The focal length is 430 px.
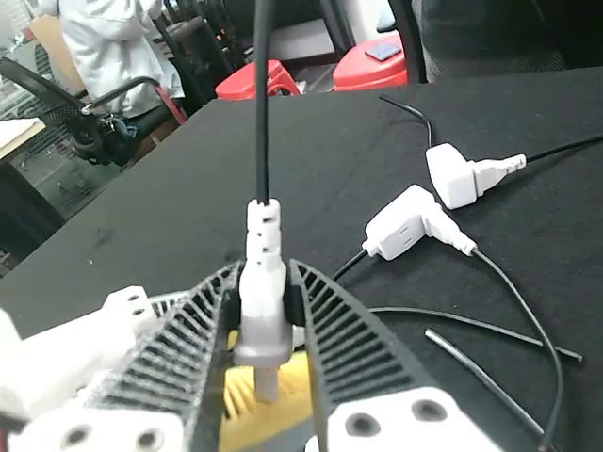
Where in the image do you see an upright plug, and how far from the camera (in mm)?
(262,326), 114 mm

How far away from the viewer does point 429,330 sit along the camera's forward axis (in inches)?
9.58

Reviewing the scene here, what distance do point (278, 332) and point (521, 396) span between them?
0.494ft

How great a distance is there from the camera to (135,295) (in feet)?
0.523

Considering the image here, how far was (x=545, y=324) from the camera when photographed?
222 mm

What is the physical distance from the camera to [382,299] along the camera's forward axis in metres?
0.276

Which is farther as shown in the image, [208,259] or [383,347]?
[208,259]

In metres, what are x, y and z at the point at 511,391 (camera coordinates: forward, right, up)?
(0.206, 0.103, -0.082)

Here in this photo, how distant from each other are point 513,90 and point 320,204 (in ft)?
0.643

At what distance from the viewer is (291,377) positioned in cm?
12.3

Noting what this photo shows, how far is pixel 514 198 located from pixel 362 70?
1026 mm

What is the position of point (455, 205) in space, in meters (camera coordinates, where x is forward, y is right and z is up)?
(0.290, 0.108, 0.009)

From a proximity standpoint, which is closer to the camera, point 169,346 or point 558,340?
point 169,346

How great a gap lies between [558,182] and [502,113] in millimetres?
100

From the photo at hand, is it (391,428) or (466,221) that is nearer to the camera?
(391,428)

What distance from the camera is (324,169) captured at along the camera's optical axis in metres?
0.421

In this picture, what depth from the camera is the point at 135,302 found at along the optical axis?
0.154 metres

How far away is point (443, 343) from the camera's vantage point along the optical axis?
23.4cm
